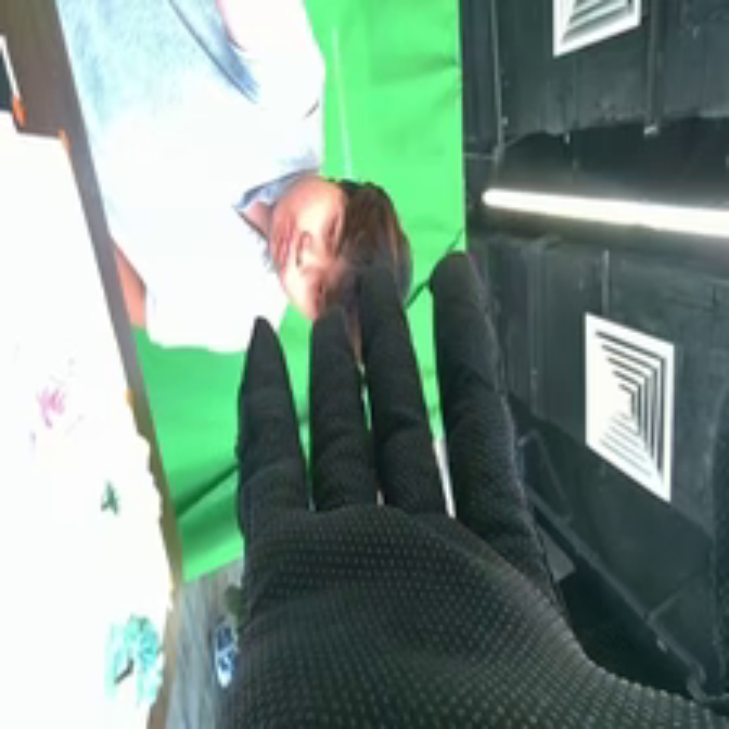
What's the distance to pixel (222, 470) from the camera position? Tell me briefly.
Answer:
Estimated at 1.40 meters.
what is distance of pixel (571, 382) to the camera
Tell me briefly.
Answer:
About 2.23 meters from the camera.
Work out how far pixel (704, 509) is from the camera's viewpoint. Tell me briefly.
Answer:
It's about 1.70 meters away.
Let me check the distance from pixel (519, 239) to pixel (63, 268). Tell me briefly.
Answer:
Straight line: 2.55 meters.
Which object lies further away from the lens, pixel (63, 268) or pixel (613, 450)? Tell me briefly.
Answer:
Pixel (613, 450) lies farther out.
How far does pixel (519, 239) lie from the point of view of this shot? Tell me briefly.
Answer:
Estimated at 2.47 meters.
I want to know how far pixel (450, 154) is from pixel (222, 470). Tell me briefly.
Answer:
Just about 1.11 meters.
